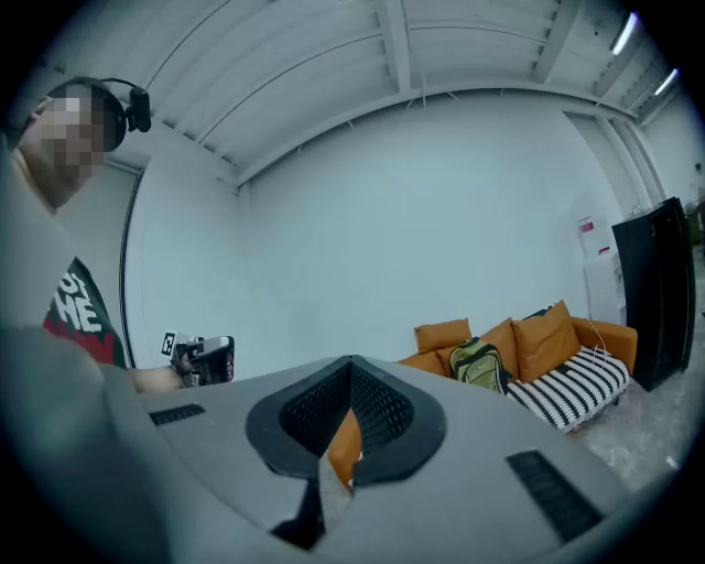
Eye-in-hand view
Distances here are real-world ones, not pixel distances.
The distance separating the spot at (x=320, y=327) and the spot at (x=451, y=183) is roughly 1486 millimetres.
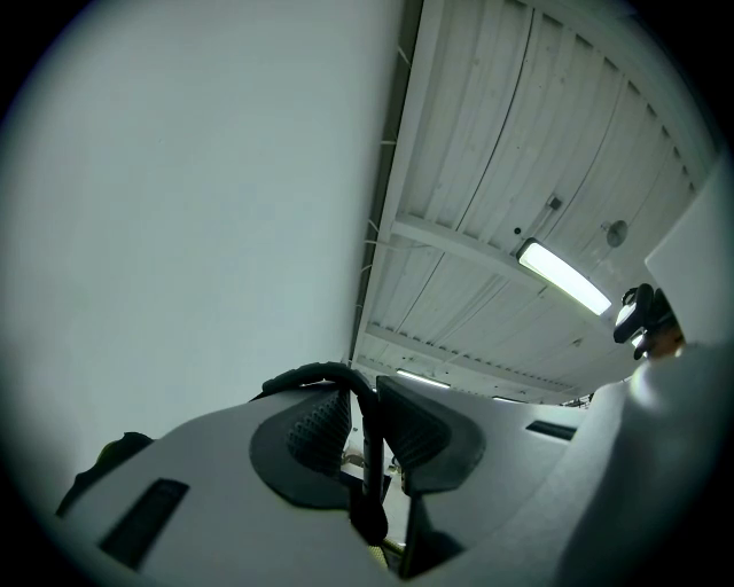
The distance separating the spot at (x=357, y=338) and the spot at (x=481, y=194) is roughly 2508 millimetres.
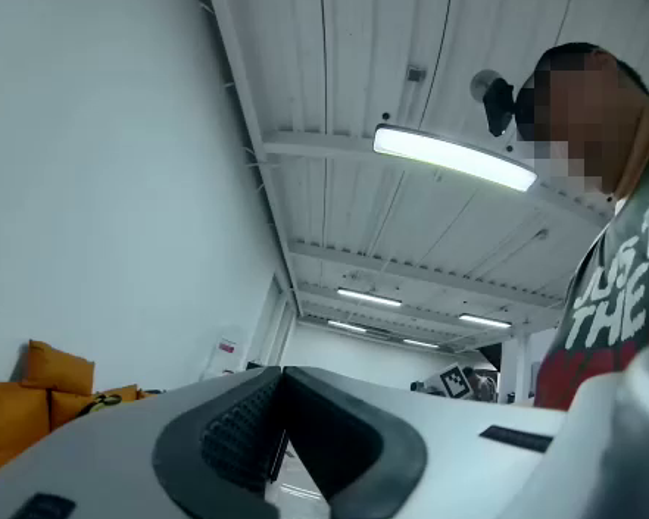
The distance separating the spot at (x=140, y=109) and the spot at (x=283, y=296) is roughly 3842 millimetres.
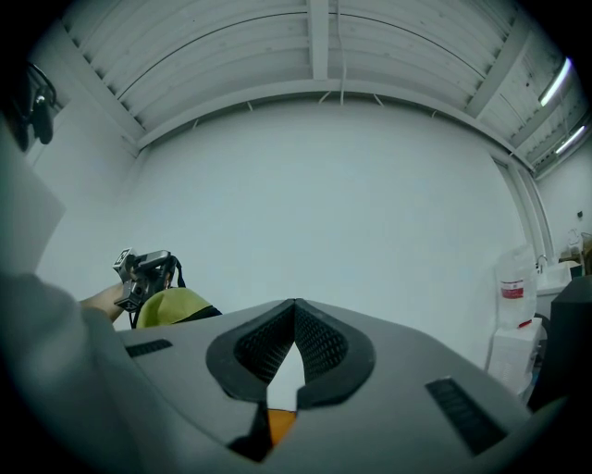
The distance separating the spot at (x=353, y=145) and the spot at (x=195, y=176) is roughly 994 millimetres.
